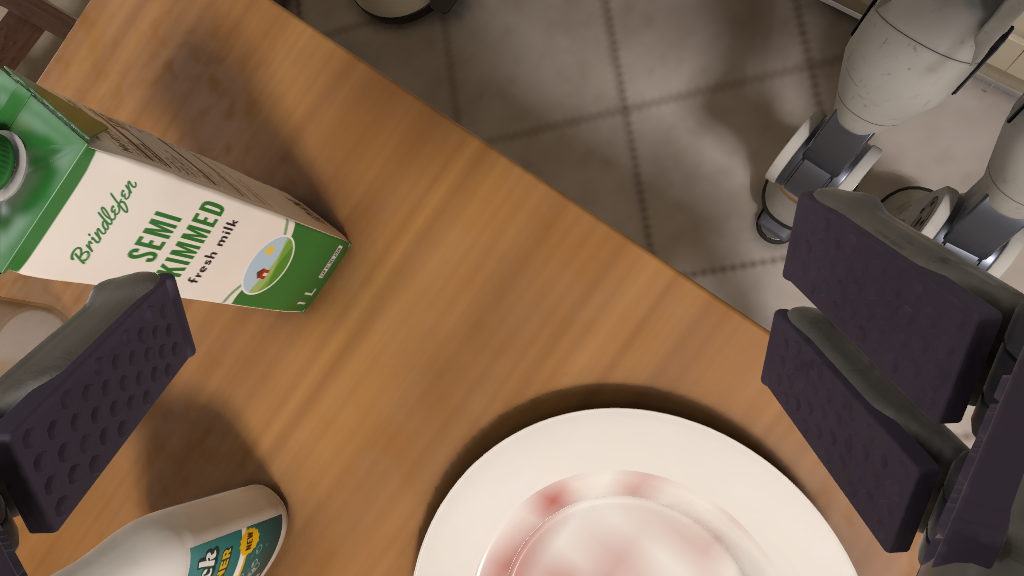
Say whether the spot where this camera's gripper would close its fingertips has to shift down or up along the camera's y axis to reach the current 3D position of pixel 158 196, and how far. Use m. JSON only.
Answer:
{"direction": "up", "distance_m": 0.046}

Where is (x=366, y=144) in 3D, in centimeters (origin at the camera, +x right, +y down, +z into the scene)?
(-11.0, -10.9, 48.1)

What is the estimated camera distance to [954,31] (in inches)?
20.55

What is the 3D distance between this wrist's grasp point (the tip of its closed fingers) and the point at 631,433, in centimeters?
28.0

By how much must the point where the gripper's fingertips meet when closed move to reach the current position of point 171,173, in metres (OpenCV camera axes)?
(-0.158, -0.058, 0.175)

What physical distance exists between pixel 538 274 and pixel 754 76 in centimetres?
92.1

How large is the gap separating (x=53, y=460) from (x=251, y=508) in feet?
1.233

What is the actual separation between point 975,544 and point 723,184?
1.173 metres

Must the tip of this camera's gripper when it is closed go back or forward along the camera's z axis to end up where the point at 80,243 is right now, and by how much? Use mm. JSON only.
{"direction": "forward", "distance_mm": 155}

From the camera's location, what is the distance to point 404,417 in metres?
0.448

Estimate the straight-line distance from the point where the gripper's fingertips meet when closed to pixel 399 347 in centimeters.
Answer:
33.5

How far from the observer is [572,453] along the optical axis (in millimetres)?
394

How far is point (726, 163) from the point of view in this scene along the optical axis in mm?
1155

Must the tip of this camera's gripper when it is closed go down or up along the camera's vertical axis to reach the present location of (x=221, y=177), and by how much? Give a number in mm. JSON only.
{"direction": "up", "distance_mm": 66}

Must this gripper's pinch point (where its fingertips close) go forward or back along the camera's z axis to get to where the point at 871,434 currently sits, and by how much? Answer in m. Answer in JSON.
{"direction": "back", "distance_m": 0.028}

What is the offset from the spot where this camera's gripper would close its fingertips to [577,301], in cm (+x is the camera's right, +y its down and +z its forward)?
(4.9, 0.6, 29.6)

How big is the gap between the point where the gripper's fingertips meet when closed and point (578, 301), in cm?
30.0

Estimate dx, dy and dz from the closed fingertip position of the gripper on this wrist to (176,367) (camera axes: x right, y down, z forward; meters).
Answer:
(-0.060, 0.013, -0.007)

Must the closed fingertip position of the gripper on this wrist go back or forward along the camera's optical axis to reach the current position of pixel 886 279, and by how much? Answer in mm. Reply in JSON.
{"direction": "back", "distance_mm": 33}

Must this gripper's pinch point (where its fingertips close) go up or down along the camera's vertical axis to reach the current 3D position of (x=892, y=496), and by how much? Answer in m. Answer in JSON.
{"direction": "down", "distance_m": 0.029}
